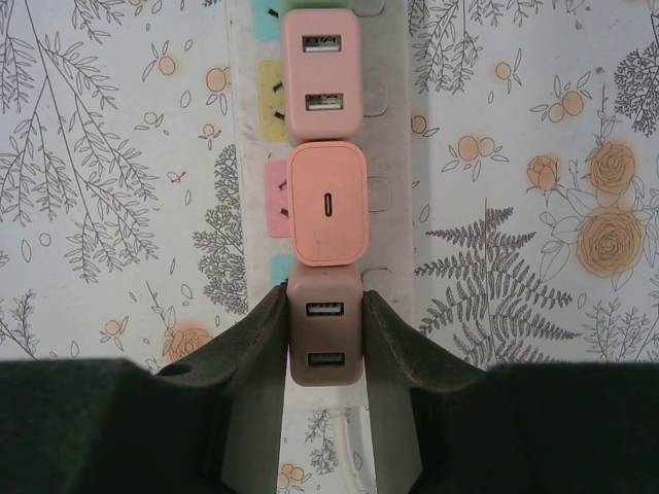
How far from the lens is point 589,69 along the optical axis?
212 millimetres

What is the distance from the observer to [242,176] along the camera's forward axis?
0.177m

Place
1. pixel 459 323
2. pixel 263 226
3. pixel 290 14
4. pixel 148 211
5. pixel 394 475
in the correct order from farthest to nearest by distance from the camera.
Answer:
pixel 459 323 → pixel 148 211 → pixel 263 226 → pixel 290 14 → pixel 394 475

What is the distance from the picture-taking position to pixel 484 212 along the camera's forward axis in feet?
0.718

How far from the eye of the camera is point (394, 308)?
0.191 metres

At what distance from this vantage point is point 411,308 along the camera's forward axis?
7.54 inches

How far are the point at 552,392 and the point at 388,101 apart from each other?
163mm

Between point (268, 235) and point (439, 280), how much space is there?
9.9cm

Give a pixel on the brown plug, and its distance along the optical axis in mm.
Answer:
[324, 345], 135 mm

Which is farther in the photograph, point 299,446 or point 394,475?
point 299,446

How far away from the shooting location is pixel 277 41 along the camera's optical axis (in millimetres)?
170

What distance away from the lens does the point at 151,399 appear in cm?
3.9

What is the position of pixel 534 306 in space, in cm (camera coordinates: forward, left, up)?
(22.9, -11.6, -3.5)

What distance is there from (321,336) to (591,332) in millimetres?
185

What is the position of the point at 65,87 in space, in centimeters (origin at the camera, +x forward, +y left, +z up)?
(19.4, 12.9, 7.6)

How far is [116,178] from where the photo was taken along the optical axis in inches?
7.95

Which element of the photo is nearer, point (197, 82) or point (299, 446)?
point (197, 82)

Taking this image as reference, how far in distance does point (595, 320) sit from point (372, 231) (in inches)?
5.98

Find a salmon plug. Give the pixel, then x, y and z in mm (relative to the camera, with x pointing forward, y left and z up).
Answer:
[327,204], at (135, 1, 14)

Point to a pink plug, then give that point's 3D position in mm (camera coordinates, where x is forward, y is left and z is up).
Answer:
(321,72), at (129, 3, 55)
